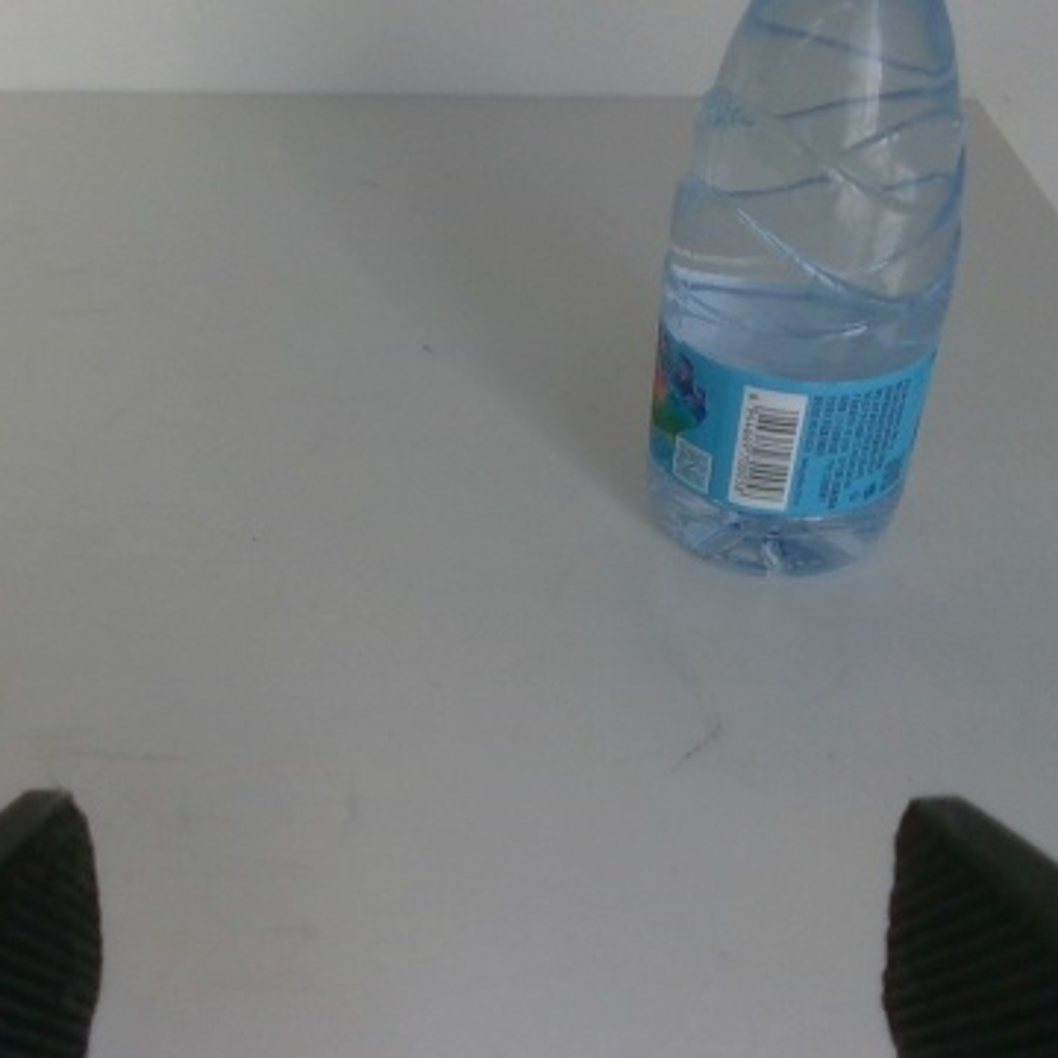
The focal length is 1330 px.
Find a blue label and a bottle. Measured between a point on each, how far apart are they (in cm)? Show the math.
Blue label: pixel (780, 445), depth ~ 30.9 cm
Bottle: pixel (815, 248), depth ~ 28.9 cm
Offset across the image ~ 4.1 cm
Depth offset = 30.9 - 28.9 = 2.0 cm
Distance = sqrt(offset across the image**2 + depth offset**2) = sqrt(4.1**2 + 2.0**2) = 4.6 cm
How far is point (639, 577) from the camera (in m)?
0.348
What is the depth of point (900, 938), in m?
0.115
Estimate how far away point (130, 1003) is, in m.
0.253
